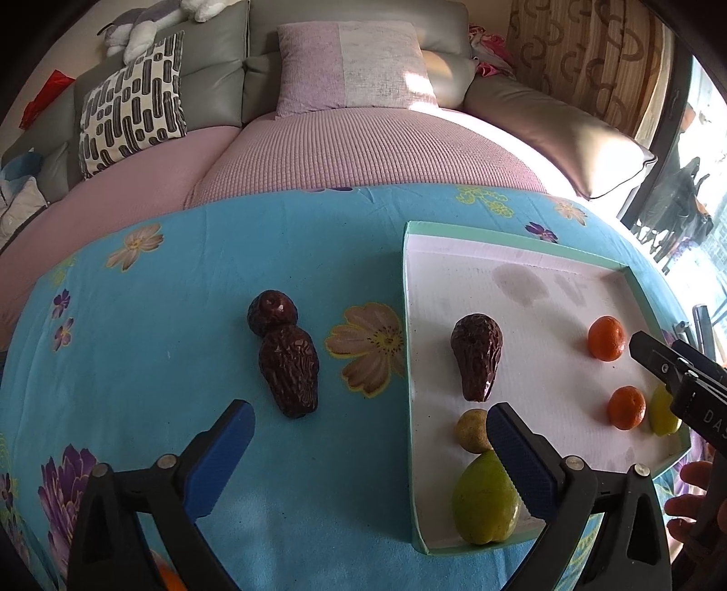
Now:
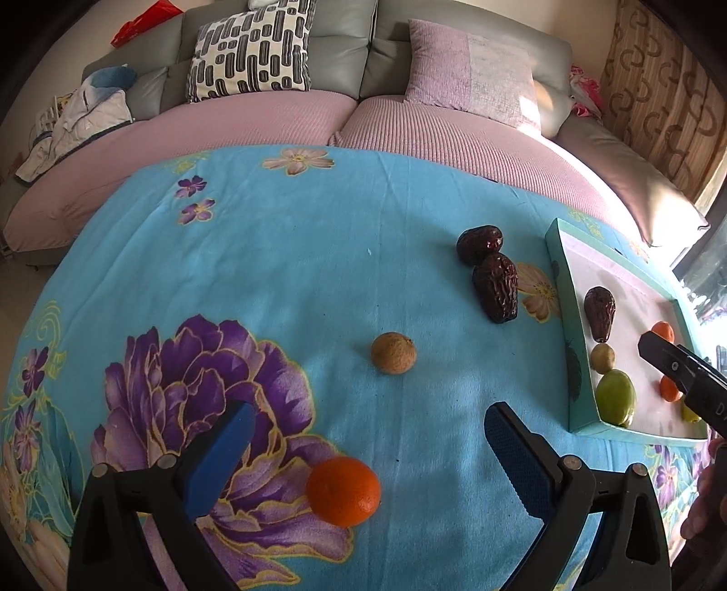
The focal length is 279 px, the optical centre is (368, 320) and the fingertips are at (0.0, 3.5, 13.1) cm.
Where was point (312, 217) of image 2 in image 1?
[129, 323]
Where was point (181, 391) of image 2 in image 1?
[73, 508]
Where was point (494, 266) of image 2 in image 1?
[270, 350]
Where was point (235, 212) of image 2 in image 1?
[82, 332]
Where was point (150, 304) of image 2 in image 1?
[46, 436]
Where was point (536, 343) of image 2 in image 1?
[355, 434]
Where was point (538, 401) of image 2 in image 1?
[350, 517]
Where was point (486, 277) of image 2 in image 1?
[263, 366]
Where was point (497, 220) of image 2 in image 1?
[328, 251]
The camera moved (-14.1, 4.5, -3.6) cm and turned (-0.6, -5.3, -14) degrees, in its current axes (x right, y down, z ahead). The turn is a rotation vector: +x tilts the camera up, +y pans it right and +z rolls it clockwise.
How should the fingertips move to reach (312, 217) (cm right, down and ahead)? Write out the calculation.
Same point in image 1: (129, 323)
Lens distortion: too large to triangulate
Depth by eye ≈ 23.6 cm
Right of the camera ≈ -5.0 cm
Down from the camera ≈ -9.3 cm
Offset = (right, down, depth) - fingertips = (-5.0, -9.3, 23.6) - (0.0, 3.5, 13.1) = (-5.0, -12.8, 10.5) cm
Between the fingers? no
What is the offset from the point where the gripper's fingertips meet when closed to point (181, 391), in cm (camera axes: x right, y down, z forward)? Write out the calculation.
Same point in image 1: (73, 508)
Lens distortion: too large to triangulate
Depth by eye ≈ 13.8 cm
Right of the camera ≈ -11.3 cm
Down from the camera ≈ 4.3 cm
Offset = (right, down, depth) - fingertips = (-11.3, 4.3, 13.8) - (0.0, 3.5, 13.1) = (-11.3, 0.8, 0.7) cm
Between the fingers? no
